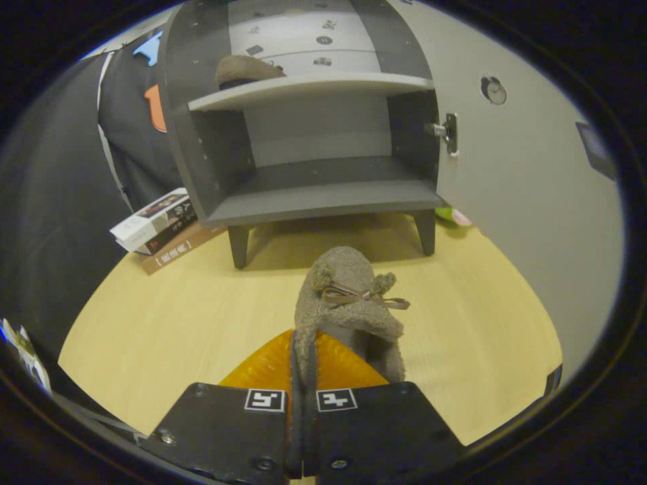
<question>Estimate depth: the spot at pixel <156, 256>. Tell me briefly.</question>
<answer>369 millimetres.</answer>
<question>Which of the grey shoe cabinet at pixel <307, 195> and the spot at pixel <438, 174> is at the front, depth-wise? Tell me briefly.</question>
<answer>The spot at pixel <438, 174> sits closer.</answer>
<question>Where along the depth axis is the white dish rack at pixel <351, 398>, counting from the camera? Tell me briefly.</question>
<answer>No white dish rack in view, so I can't say.</answer>
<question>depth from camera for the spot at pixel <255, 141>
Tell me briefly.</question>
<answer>The depth is 448 millimetres.</answer>
